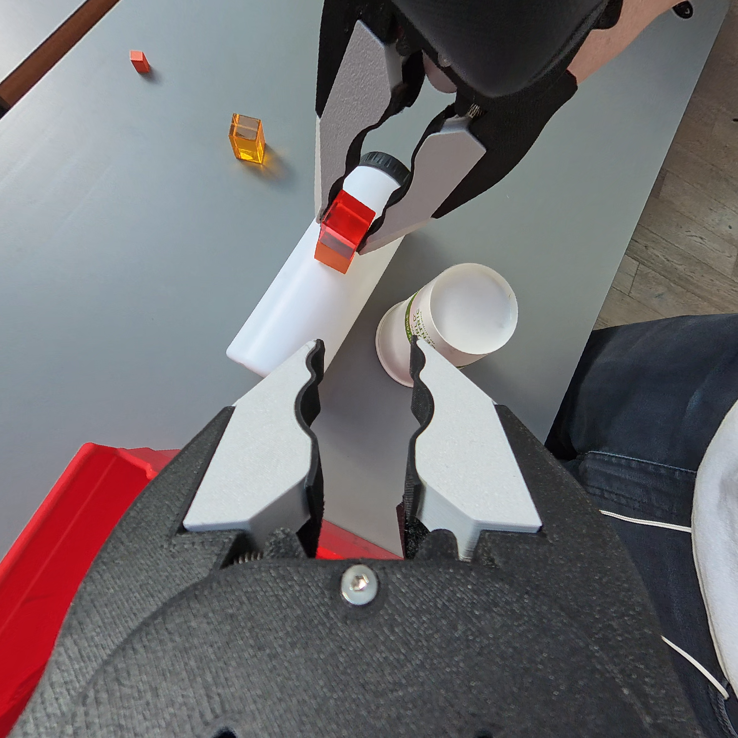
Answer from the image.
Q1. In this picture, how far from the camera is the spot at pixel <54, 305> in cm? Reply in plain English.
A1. The camera is 25.7 cm from the spot at pixel <54, 305>.

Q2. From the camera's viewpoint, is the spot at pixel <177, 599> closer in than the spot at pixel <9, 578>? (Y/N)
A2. Y

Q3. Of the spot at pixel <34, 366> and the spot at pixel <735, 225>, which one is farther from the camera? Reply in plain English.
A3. It's the spot at pixel <735, 225>.

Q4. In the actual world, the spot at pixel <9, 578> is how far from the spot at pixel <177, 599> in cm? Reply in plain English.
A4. Estimated: 19.1 cm.

